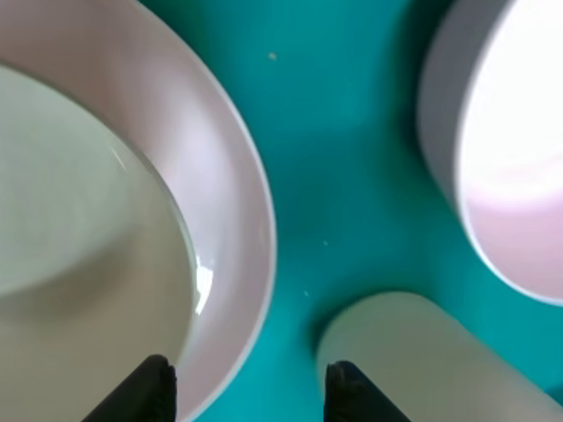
| viewer distance to the point at (x=481, y=0) | 5.2 inches |
| viewer distance to the point at (x=479, y=218) | 6.6 inches |
| the point at (x=321, y=76) depth | 6.2 inches |
| the point at (x=80, y=185) distance from lens | 5.9 inches |
| the point at (x=264, y=294) camera depth | 6.4 inches |
